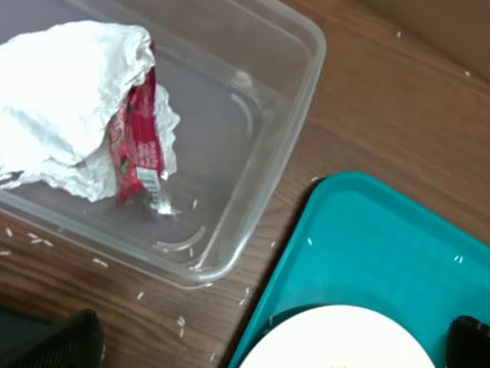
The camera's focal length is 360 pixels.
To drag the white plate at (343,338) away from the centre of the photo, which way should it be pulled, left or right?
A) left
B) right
B)
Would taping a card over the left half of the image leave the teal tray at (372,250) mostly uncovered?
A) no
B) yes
B)
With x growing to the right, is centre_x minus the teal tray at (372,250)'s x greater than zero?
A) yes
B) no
B)
